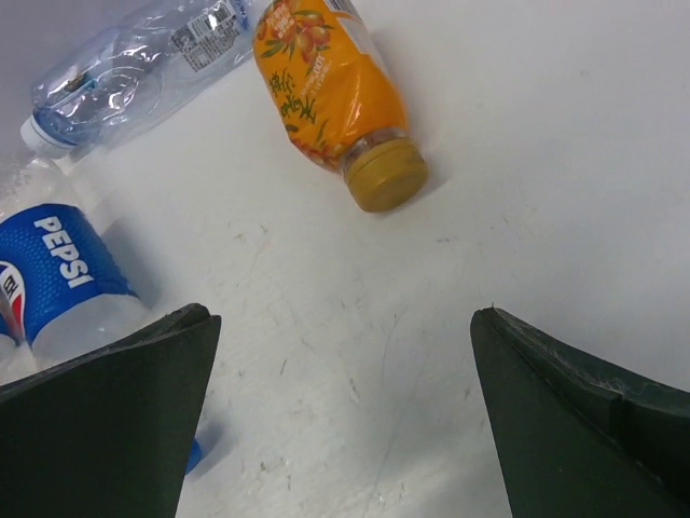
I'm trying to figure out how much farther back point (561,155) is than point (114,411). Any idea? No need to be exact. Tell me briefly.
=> It's 15 cm farther away.
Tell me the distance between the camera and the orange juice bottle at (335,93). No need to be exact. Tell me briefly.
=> That's 23 cm.
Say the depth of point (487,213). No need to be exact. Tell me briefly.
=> Maybe 24 cm.
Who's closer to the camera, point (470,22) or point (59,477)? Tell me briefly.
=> Should be point (59,477).
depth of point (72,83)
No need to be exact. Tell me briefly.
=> Looks like 32 cm.
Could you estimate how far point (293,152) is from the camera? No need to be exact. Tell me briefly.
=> Maybe 29 cm.
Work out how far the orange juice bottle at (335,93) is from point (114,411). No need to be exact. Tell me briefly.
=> Somewhere around 18 cm.
